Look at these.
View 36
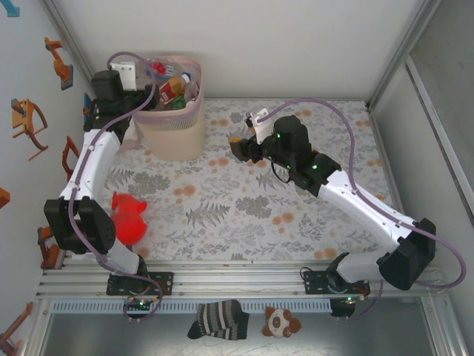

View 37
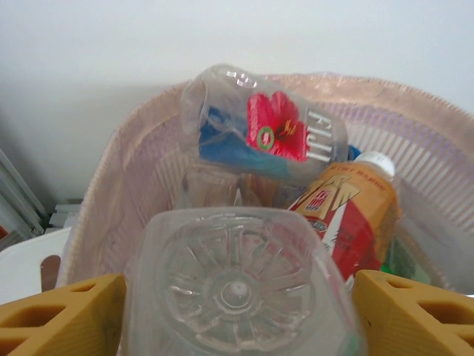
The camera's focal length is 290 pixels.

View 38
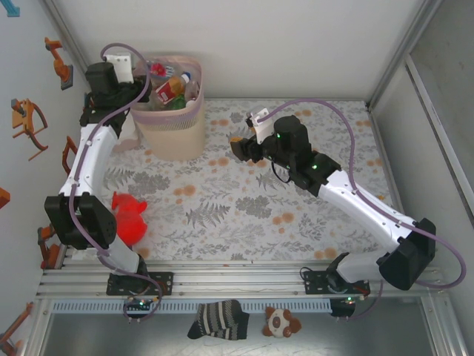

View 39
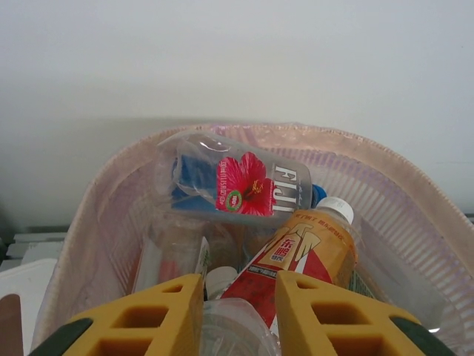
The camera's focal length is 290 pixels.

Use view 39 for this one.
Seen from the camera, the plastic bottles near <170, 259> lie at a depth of 23.0 cm.
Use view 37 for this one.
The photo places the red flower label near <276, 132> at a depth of 18.0 cm.
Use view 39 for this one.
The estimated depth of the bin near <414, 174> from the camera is 22.6 cm.
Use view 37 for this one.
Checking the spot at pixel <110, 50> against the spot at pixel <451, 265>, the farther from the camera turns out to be the spot at pixel <110, 50>.
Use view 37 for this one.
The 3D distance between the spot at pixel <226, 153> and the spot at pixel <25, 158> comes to 43.3 cm.
